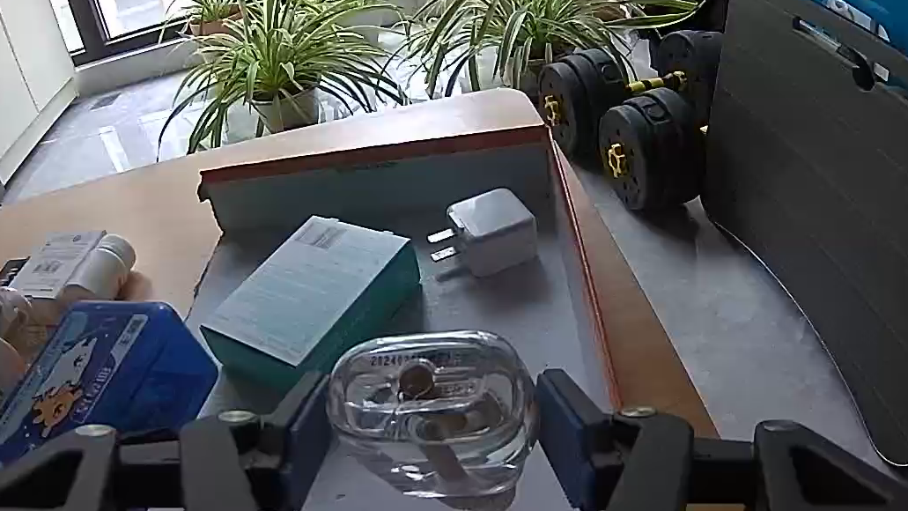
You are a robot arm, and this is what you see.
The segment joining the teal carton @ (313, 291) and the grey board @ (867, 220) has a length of 59 centimeters.
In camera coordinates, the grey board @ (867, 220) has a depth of 59 centimeters.
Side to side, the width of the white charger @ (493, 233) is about 4 centimeters.
